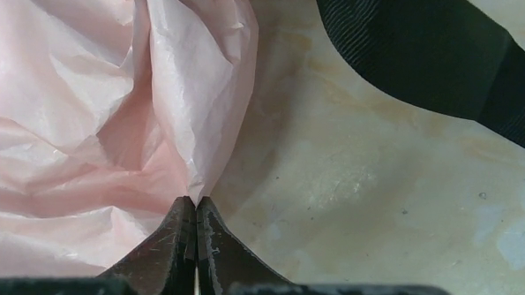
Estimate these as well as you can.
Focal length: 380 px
Operator: If this photo were cut into a left photo and a right photo, which one, left or right, would the black gold-lettered ribbon near (x=422, y=44) mostly fit into?
Robot: right
Operator: Compared with panning right, does panning the camera left carry more or less chance of the pink paper near (x=61, y=119) blocking the middle of the view?
Robot: more
